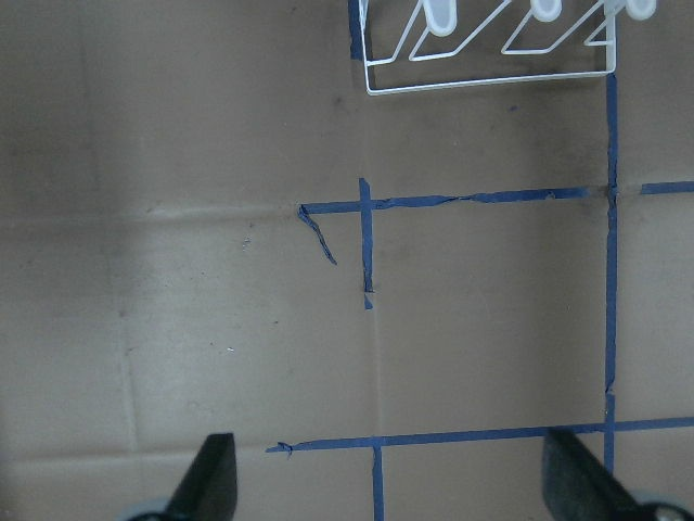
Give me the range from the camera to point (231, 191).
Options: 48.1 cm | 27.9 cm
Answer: 48.1 cm
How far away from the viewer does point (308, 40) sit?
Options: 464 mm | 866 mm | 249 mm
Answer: 464 mm
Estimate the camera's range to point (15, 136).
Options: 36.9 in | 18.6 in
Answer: 18.6 in
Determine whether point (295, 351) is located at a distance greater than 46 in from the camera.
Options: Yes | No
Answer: No
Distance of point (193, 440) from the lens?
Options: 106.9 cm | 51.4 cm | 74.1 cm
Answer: 51.4 cm
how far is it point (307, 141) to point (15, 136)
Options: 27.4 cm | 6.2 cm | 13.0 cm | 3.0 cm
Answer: 27.4 cm
